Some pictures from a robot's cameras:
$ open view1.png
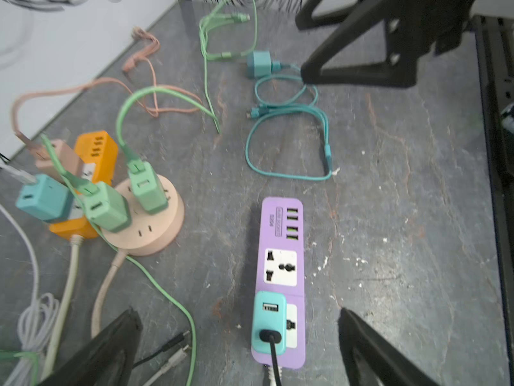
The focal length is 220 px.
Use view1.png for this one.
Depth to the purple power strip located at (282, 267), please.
22.9 cm
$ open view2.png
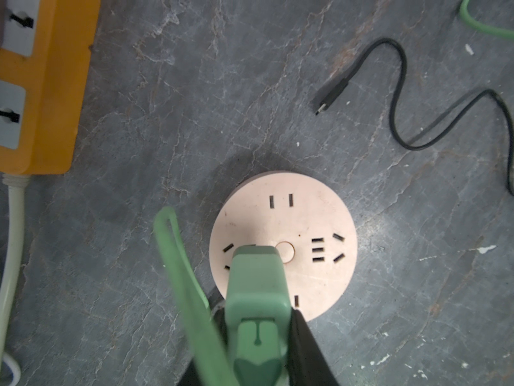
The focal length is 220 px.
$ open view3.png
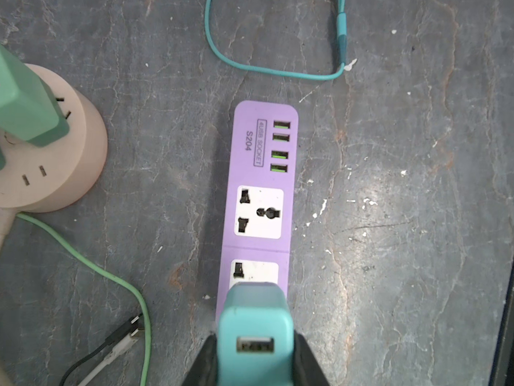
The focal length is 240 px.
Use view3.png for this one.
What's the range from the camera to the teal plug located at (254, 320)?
7.8 cm
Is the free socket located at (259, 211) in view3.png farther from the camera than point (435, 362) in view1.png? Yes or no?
No
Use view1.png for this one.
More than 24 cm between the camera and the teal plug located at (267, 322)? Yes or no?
No
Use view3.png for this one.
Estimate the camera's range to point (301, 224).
20.6 cm
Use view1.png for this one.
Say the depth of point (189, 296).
24.2 cm
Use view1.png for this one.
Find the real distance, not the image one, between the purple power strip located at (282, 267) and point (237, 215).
9.3 cm
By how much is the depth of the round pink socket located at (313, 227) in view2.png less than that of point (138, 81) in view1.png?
29.4 cm
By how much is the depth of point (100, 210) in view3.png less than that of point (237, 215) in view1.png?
9.2 cm
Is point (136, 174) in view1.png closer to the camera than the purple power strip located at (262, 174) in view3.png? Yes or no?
No
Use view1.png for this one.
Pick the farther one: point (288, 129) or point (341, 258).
Point (288, 129)
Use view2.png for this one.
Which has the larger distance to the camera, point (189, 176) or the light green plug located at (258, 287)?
Point (189, 176)
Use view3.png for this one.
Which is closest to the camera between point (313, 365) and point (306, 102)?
Point (313, 365)
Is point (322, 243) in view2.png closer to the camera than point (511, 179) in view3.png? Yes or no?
Yes
